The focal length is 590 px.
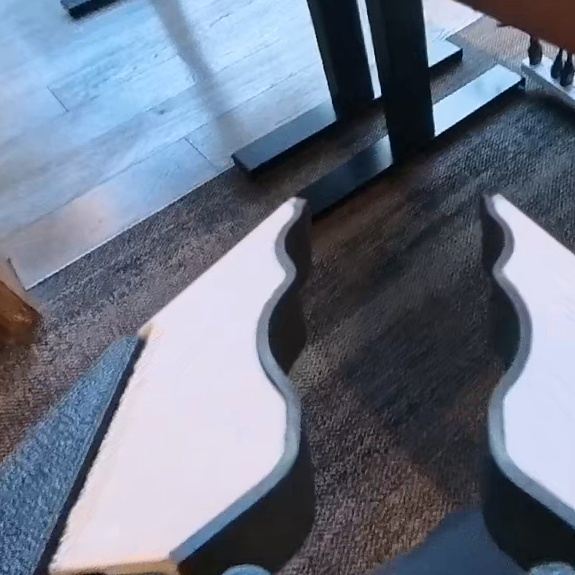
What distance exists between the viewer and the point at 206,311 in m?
0.102

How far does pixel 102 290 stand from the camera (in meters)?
1.132

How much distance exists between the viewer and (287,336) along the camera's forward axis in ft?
0.339

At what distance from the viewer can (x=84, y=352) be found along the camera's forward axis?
1.057m

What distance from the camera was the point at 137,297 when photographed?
1.097 m

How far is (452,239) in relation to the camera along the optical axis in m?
0.975

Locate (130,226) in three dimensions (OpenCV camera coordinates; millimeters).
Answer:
(-284, -120, 1217)

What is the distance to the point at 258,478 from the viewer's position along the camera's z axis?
0.073 meters

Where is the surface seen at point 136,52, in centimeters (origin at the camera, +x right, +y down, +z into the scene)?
(-37.6, -62.2, 163.8)

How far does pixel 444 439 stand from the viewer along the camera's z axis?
78.3cm

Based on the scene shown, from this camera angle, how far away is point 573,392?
7.6 centimetres

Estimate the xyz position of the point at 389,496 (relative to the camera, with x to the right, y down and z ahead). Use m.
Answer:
(0.140, 0.272, 0.766)
